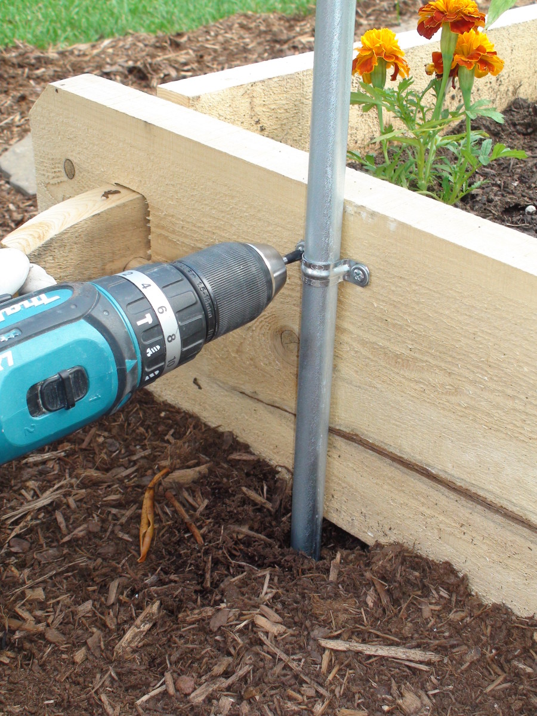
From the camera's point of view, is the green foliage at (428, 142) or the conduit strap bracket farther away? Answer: Between the conduit strap bracket and the green foliage at (428, 142), the object deeper in the scene is the green foliage.
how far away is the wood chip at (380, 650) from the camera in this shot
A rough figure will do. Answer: The camera's distance to the wood chip at (380, 650) comes out to 71 centimetres.
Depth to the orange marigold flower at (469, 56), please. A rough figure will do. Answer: Relative to the camera, the orange marigold flower at (469, 56) sits at a depth of 78 centimetres.
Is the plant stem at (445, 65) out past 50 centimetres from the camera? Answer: yes
